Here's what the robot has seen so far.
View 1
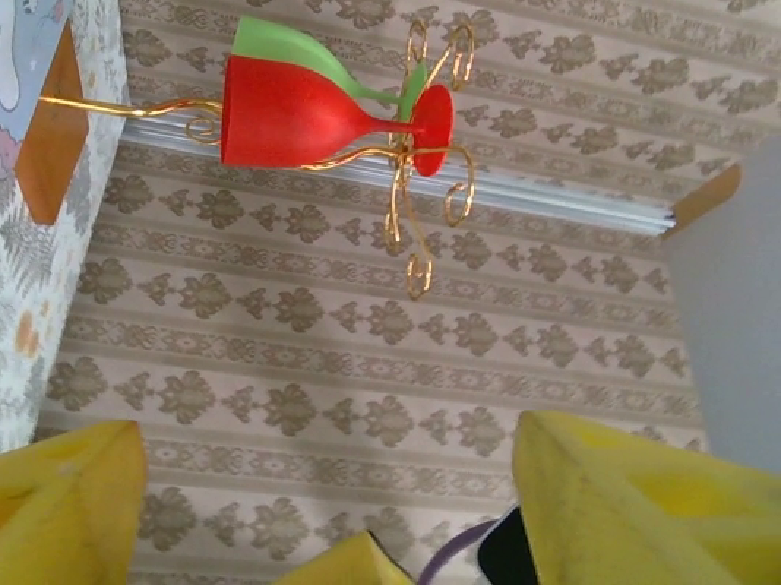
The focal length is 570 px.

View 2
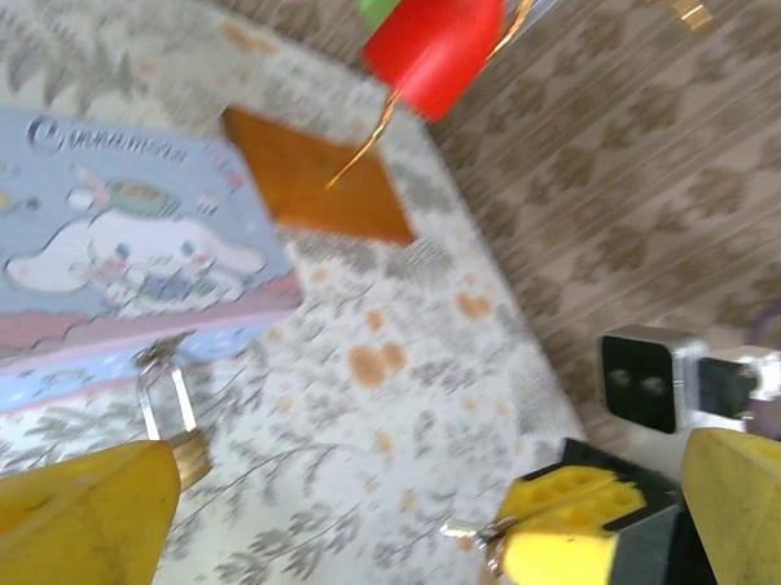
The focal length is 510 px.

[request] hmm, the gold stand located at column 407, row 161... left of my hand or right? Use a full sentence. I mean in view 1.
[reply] Relative to the end effector, the gold stand located at column 407, row 161 falls on the right.
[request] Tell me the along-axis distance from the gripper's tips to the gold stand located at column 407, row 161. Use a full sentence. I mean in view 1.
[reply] Counting only the direction the gripper points, the gold stand located at column 407, row 161 is ahead of the jaw tips by 40.0 centimetres.
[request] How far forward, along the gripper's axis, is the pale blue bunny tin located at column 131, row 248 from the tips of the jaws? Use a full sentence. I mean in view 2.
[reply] The along-axis distance from the fingertips to the pale blue bunny tin located at column 131, row 248 works out to 15.9 centimetres.
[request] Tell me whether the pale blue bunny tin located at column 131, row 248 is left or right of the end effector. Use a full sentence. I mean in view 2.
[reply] With the gripper as reference, the pale blue bunny tin located at column 131, row 248 sits to the left.
